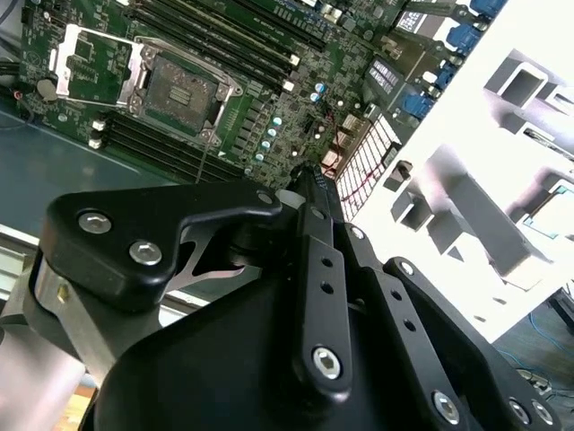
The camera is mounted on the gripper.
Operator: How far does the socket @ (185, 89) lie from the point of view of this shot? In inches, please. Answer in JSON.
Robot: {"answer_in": 12.9}
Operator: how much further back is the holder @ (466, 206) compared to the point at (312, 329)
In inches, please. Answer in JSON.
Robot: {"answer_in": 11.4}
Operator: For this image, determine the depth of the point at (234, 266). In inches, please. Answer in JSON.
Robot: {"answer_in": 4.5}
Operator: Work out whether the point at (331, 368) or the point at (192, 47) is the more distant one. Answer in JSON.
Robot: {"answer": "point at (192, 47)"}
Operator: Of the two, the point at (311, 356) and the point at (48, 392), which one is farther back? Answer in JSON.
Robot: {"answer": "point at (48, 392)"}
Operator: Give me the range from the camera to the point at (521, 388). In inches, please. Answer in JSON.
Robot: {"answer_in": 3.4}
